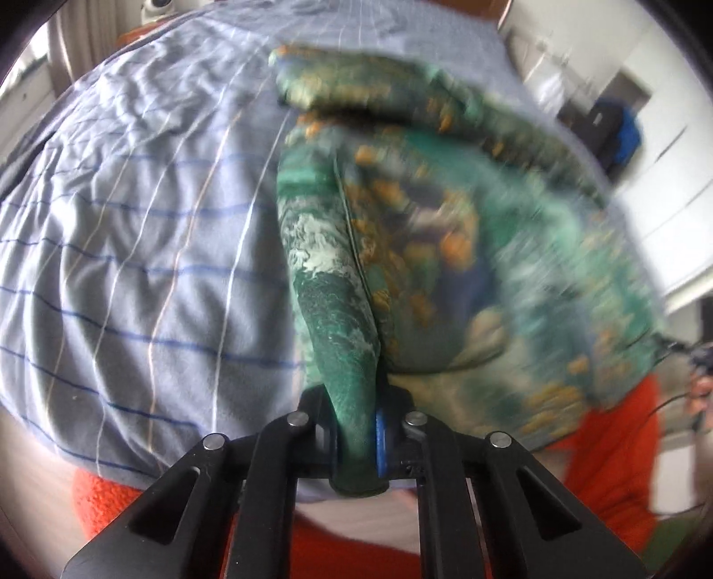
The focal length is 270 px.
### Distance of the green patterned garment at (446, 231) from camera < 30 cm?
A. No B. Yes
B. Yes

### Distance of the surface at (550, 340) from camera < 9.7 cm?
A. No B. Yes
A. No

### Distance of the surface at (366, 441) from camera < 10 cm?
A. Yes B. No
A. Yes

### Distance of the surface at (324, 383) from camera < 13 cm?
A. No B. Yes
B. Yes

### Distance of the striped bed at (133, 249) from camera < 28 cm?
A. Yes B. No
A. Yes

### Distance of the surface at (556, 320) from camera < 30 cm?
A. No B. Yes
B. Yes

